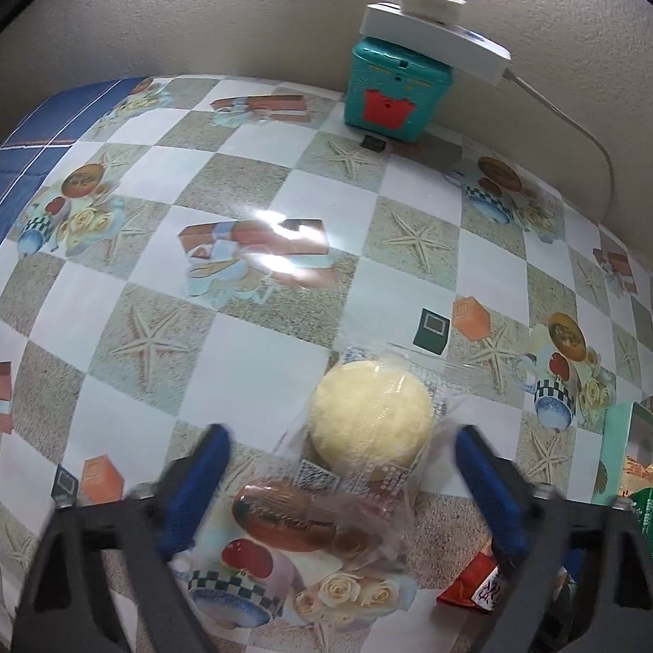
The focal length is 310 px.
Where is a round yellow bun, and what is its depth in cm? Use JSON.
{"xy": [371, 416], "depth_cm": 12.1}
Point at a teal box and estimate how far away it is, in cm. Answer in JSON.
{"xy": [397, 99], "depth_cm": 19.1}
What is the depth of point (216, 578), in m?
0.119
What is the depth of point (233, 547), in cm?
12.7
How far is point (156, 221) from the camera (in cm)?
17.1
